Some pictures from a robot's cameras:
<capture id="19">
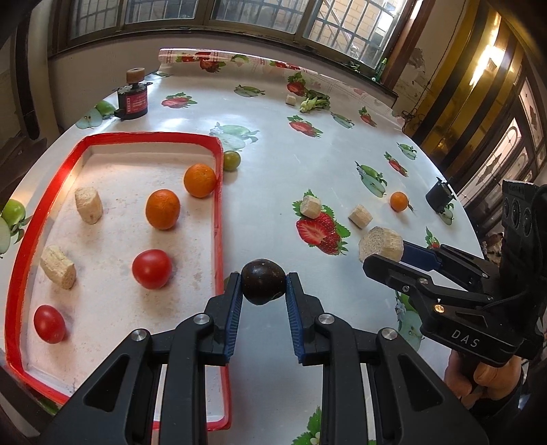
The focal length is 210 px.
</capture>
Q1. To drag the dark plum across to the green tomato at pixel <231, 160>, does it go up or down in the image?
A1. up

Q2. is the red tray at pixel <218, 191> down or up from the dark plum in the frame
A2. up

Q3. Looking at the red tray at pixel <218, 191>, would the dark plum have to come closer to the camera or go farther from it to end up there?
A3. farther

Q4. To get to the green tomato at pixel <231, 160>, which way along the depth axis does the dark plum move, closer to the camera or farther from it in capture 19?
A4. farther

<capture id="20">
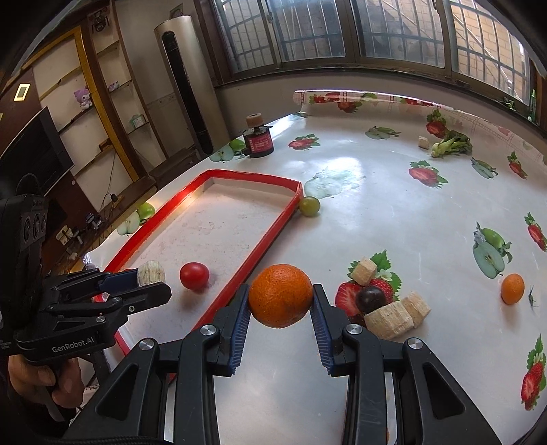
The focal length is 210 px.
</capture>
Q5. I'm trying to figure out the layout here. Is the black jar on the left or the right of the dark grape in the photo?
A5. left

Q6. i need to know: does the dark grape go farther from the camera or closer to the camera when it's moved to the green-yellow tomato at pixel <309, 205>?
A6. farther

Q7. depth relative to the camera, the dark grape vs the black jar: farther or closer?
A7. closer

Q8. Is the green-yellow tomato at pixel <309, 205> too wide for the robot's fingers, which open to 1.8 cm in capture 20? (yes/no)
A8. yes

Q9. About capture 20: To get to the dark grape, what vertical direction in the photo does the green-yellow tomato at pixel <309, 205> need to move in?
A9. down

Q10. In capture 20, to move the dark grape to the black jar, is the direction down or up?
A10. up

